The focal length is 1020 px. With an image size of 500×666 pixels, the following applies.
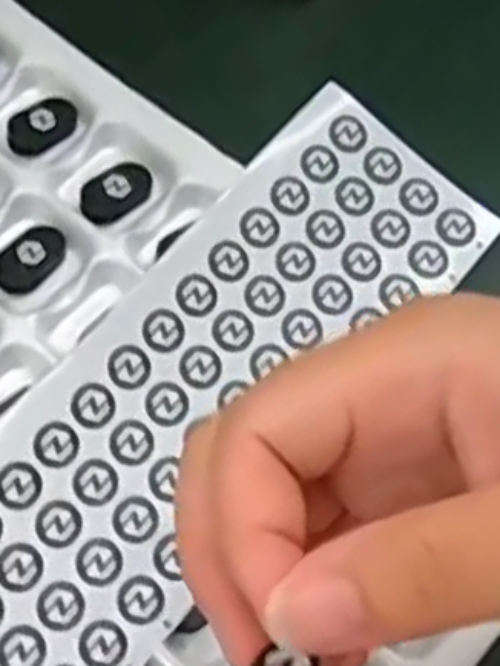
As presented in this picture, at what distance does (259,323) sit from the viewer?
33.5 cm

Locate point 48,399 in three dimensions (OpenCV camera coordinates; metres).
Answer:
(-0.061, 0.020, 0.306)

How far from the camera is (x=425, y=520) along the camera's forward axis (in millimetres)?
175

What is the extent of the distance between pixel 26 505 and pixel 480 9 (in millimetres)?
423

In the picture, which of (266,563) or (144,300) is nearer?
(266,563)

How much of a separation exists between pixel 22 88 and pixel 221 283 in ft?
0.428

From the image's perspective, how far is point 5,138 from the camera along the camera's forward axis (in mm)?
383

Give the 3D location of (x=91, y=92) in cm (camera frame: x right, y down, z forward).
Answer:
(-6.1, -9.3, 39.1)

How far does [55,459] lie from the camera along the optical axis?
0.304 m

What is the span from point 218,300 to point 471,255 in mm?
92

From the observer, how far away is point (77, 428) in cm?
30.8

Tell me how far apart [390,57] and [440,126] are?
0.056 meters

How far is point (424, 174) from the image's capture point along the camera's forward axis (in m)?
0.362

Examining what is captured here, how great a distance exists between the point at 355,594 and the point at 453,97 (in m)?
0.521

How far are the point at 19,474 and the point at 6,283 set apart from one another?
8.6 cm

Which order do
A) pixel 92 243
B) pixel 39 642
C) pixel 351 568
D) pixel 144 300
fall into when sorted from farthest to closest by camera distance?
pixel 92 243
pixel 144 300
pixel 39 642
pixel 351 568

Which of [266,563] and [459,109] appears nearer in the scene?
[266,563]

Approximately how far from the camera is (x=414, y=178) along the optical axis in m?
0.361

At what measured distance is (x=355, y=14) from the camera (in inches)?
24.93

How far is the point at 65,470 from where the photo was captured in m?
0.305

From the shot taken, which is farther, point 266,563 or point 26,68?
point 26,68

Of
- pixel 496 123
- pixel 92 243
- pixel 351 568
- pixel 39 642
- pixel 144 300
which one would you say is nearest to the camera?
pixel 351 568

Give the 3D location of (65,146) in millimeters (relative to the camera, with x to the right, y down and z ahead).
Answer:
(-71, -71, 386)
